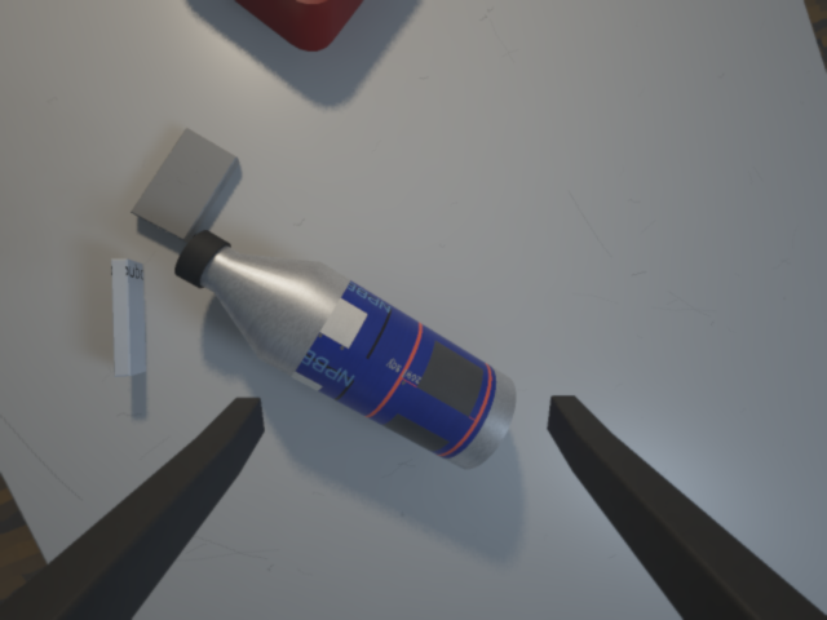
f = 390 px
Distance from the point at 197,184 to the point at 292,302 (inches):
4.3 inches
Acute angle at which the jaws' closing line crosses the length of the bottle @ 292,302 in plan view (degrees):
31°
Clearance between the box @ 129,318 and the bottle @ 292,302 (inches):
1.2 inches
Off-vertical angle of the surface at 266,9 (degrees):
0°
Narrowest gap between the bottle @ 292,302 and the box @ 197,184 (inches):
0.7 inches
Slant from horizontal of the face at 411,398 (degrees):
16°
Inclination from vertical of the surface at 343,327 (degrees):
80°
